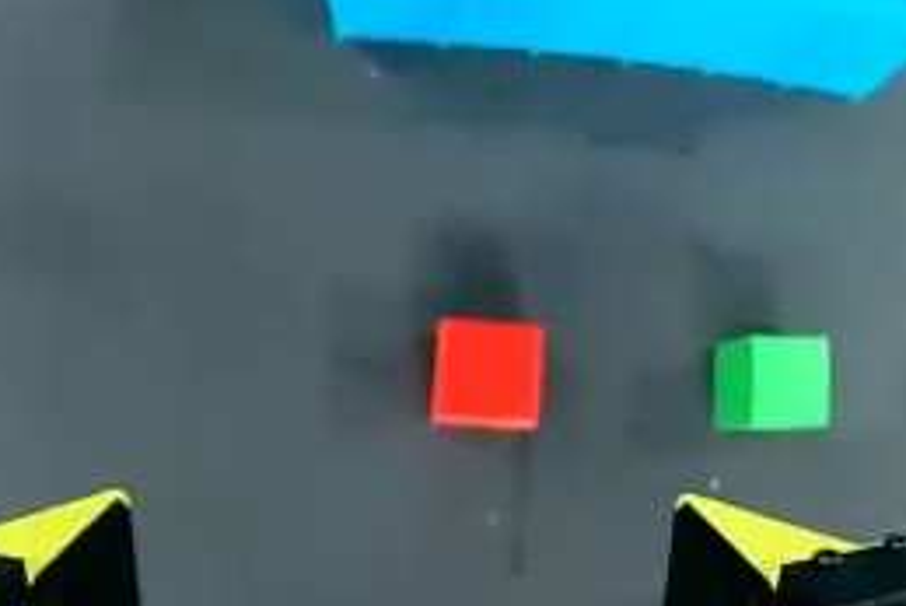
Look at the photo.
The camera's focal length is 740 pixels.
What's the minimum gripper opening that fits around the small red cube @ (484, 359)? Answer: About 1.2 inches
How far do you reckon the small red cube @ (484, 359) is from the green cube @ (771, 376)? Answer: About 3.6 inches
